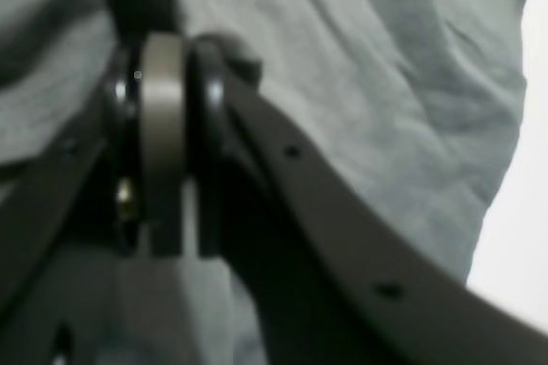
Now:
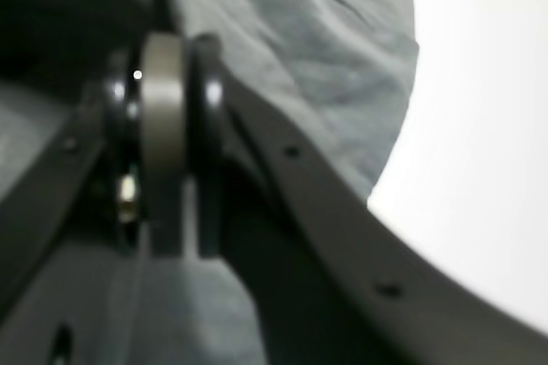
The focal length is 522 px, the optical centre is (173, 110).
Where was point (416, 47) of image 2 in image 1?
[524, 81]
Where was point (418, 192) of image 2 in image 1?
[519, 217]
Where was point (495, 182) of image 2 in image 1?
out of view
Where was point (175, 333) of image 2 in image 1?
hidden
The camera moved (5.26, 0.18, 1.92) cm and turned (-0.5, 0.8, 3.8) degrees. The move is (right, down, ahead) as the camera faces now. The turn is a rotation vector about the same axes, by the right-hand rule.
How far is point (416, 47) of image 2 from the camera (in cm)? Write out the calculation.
Same point in image 1: (524, 81)
Lens distortion: small
Without the rotation = (524, 81) rotated by (0.5, -0.8, -3.8) degrees = (511, 54)
Parallax in x = 511 - 416 = 95 px
Pixels from centre = 511 - 173 = 338 px
Depth = (focal length · move right - pixels from centre · move ahead) / parallax = (522 · 5.26 - 338 · 1.92) / 95 = (2745.72 - 648.96) / 95 = 2096.76 / 95 = 22.1 cm
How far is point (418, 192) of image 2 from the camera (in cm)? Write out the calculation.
Same point in image 1: (519, 217)
Lens distortion: small
Without the rotation = (519, 217) rotated by (0.5, -0.8, -3.8) degrees = (514, 189)
Parallax in x = 514 - 418 = 96 px
Pixels from centre = 514 - 173 = 341 px
Depth = (focal length · move right - pixels from centre · move ahead) / parallax = (522 · 5.26 - 341 · 1.92) / 96 = (2745.72 - 654.72) / 96 = 2091 / 96 = 21.8 cm
